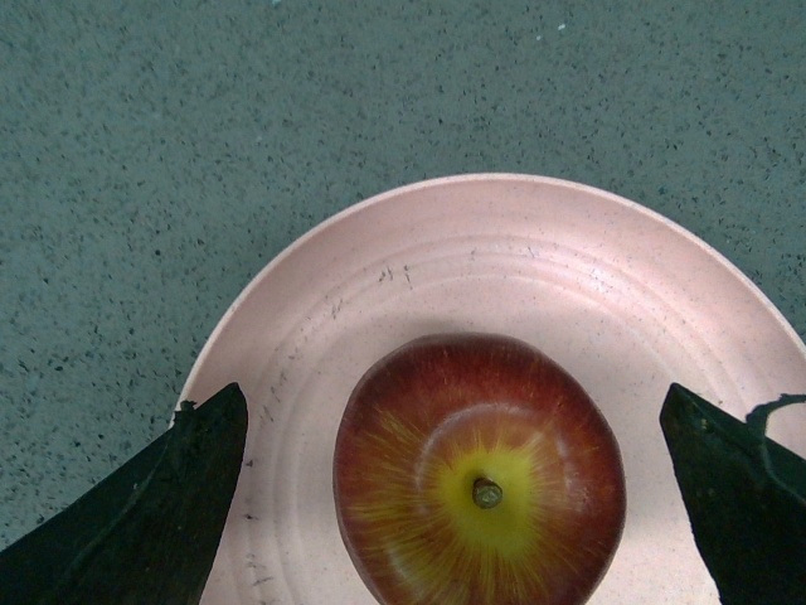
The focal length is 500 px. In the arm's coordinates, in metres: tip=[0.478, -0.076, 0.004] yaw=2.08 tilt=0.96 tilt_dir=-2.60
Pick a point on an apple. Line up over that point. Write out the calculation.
Apple: at (479, 473)
Where the gripper would land: (448, 416)
Gap right in the image ≈ 0.007 m
Gap up in the image ≈ -0.012 m
Image right, in the arm's axes = (cos(yaw), sin(yaw)) = (cos(2.08), sin(2.08)) = (-0.487, 0.873)
Image up, in the arm's axes = (-sin(yaw), cos(yaw)) = (-0.873, -0.487)
Move = gap right × image right + gap up × image up = 0.007 × (-0.487, 0.873) + (-0.012) × (-0.873, -0.487) = (0.007, 0.012) m
Goal = tip + move = (0.478, -0.076) + (0.007, 0.012) = (0.485, -0.064) m
Length of the move = √(0.007² + 0.012²) = 0.014 m
Lined up before moving (within 0.02 m)? 0.014 < 0.02, so yes
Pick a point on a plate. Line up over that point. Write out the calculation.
Plate: at (504, 265)
Where the gripper would land: (448, 416)
Gap right in the image ≈ 0.027 m
Gap up in the image ≈ 0.072 m
Image right, in the arm's axes = (cos(yaw), sin(yaw)) = (cos(2.08), sin(2.08)) = (-0.487, 0.873)
Image up, in the arm's axes = (-sin(yaw), cos(yaw)) = (-0.873, -0.487)
Move = gap right × image right + gap up × image up = 0.027 × (-0.487, 0.873) + 0.072 × (-0.873, -0.487) = (-0.076, -0.011) m
Goal = tip + move = (0.478, -0.076) + (-0.076, -0.011) = (0.402, -0.087) m
Length of the move = √((-0.076)² + (-0.011)²) = 0.077 m
Lined up before moving (within 0.02 m)? 0.077 ≥ 0.02, so no
